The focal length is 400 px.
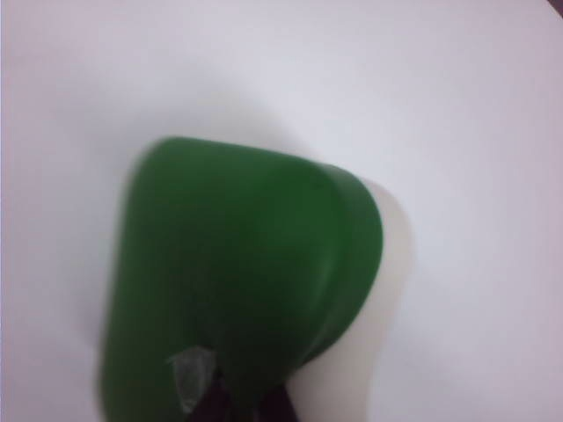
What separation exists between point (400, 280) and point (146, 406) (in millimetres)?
118

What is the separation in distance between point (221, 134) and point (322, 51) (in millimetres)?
55

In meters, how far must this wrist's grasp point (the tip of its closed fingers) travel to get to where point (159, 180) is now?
0.082

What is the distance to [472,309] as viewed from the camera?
195mm

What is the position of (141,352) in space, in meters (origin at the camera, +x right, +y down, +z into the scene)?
(-0.053, 0.052, 0.147)

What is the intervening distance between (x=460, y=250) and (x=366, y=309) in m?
0.054

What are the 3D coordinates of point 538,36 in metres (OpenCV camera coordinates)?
(0.117, -0.080, 0.185)

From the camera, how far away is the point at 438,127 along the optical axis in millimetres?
181

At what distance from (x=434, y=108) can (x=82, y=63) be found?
0.479ft

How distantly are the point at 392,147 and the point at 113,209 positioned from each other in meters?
0.120

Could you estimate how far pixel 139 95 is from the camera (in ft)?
0.512

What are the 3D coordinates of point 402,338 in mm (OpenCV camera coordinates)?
(55, 61, 189)

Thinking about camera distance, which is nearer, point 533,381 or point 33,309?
point 33,309

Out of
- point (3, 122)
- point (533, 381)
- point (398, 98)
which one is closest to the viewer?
point (3, 122)

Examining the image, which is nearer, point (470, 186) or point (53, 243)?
point (53, 243)

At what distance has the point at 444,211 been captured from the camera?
18.6cm

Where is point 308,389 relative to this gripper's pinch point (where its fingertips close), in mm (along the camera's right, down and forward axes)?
(18, 42, 81)

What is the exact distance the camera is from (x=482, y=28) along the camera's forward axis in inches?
7.08

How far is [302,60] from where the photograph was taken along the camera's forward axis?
16.7 cm

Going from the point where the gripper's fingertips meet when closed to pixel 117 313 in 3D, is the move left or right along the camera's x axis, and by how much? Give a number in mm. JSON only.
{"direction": "left", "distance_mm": 56}

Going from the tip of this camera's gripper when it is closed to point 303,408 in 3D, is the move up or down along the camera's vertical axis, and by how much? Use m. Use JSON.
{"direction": "down", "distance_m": 0.050}

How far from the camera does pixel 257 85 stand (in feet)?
0.539

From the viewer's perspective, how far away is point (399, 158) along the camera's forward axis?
7.06 inches

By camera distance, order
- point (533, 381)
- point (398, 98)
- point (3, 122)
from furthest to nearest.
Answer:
point (533, 381) → point (398, 98) → point (3, 122)

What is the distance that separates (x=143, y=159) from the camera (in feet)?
0.518

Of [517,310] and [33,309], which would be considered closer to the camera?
[33,309]

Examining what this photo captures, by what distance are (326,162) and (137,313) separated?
9.6 centimetres
